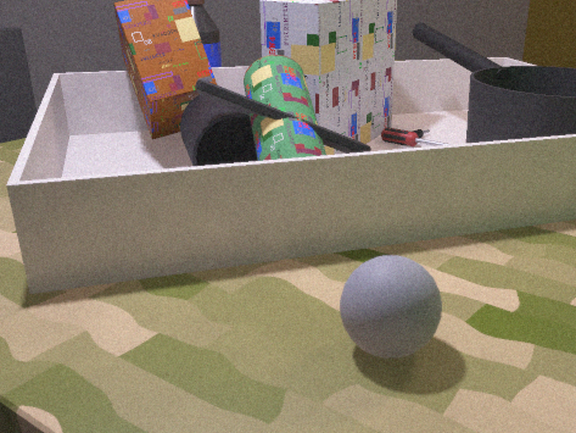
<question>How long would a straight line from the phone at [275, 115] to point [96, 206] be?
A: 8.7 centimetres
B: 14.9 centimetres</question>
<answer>B: 14.9 centimetres</answer>
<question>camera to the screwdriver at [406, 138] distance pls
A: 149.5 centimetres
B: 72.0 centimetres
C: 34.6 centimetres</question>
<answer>B: 72.0 centimetres</answer>
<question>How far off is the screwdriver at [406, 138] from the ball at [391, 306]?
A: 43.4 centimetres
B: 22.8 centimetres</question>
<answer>A: 43.4 centimetres</answer>
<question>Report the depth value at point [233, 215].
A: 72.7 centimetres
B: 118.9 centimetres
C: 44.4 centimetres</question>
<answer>C: 44.4 centimetres</answer>
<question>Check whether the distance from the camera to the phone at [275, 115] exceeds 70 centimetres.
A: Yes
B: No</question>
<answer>B: No</answer>
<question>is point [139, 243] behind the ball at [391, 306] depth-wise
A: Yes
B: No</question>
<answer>A: Yes</answer>
